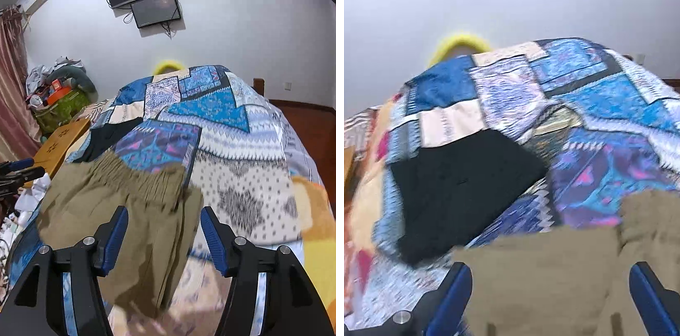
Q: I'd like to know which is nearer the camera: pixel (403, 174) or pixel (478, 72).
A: Pixel (403, 174).
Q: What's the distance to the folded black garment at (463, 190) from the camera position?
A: Around 16.9 in.
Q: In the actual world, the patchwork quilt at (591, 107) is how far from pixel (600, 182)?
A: Around 7.2 in.
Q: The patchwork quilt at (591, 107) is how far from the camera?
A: Around 17.6 in.
